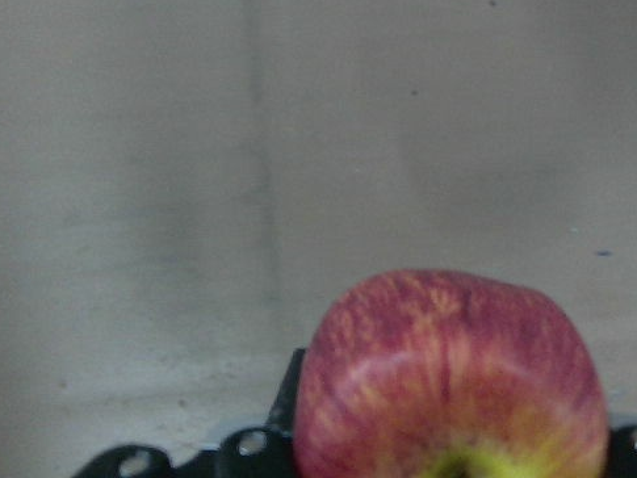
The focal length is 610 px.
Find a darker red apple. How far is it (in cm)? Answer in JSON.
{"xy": [443, 373], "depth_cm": 10.3}
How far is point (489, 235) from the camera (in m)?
0.245
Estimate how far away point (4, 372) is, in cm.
23.6
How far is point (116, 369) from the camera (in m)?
0.238
